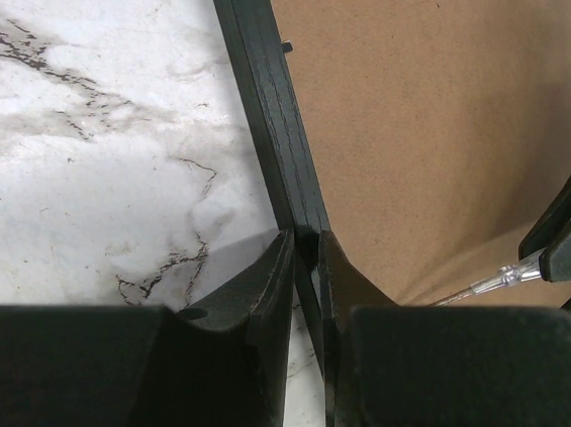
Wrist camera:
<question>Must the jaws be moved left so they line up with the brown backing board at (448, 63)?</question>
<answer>no</answer>
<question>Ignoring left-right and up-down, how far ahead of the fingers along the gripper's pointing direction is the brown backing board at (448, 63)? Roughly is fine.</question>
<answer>About 4in along the axis.</answer>
